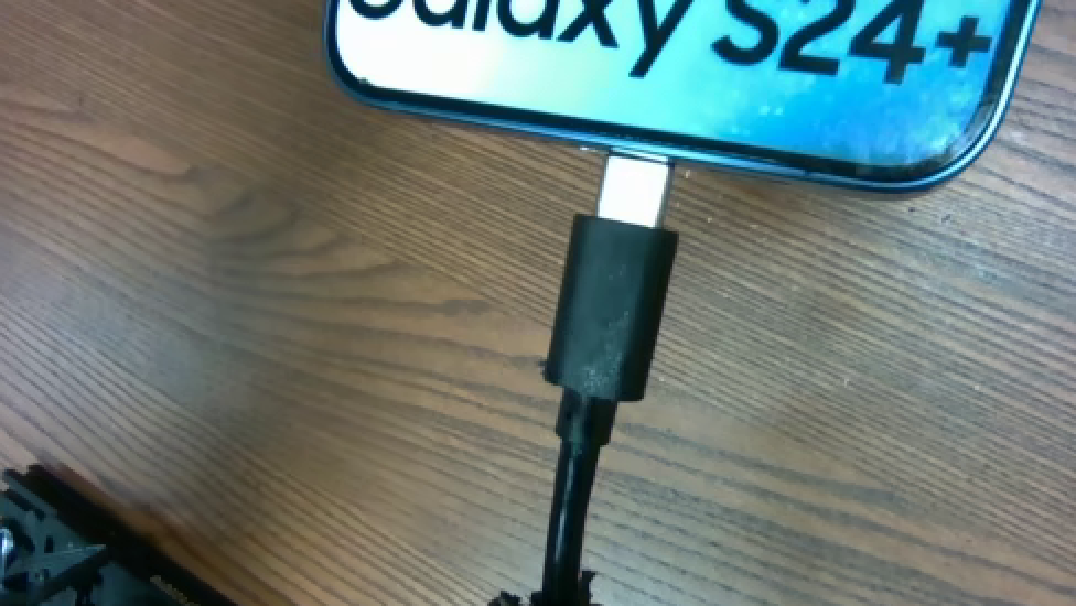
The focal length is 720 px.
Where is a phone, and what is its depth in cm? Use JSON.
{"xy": [834, 82], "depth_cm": 6.7}
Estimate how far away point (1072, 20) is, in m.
0.230
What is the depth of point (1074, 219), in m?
0.234
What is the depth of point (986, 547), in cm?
25.1
